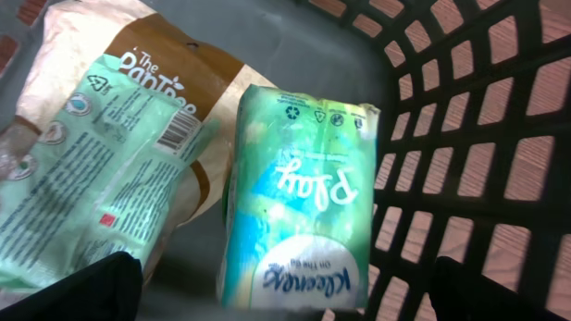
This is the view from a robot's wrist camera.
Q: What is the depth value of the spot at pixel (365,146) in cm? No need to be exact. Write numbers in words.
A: eleven centimetres
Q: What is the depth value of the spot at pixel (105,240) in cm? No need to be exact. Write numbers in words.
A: fourteen centimetres
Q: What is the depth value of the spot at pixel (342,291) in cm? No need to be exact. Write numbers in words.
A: ten centimetres
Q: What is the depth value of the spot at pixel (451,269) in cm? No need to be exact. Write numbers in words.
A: eight centimetres
